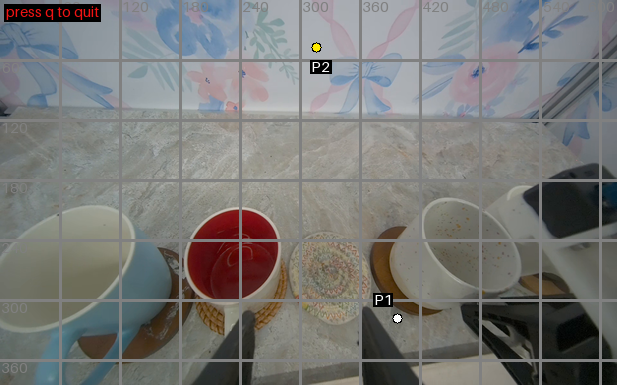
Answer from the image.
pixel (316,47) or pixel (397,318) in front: pixel (397,318)
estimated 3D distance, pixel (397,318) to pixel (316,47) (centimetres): 42.0
